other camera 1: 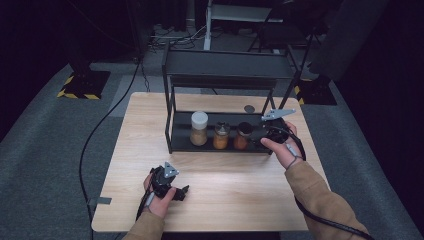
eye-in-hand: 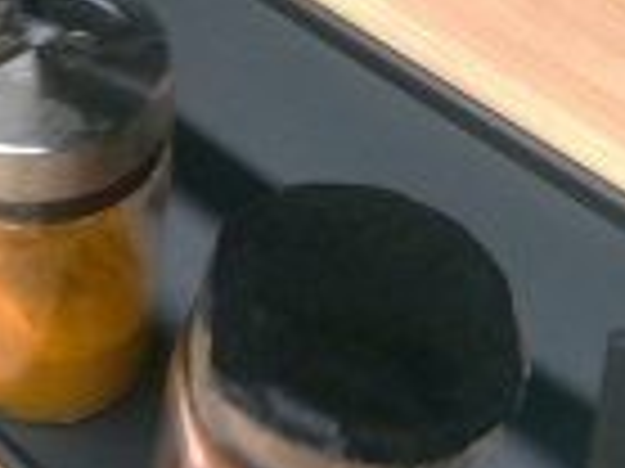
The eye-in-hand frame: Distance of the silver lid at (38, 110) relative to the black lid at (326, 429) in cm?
Approximately 7.8 cm
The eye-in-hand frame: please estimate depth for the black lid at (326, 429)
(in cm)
Approximately 14.7 cm
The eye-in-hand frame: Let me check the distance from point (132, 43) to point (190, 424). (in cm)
Approximately 7.3 cm
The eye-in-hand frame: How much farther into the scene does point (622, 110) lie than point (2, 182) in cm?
Approximately 19.8 cm
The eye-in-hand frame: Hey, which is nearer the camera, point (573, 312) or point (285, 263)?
Point (285, 263)
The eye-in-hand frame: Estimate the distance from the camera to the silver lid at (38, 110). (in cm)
Approximately 17.4 cm
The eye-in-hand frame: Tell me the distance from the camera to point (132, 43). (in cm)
Approximately 18.5 cm
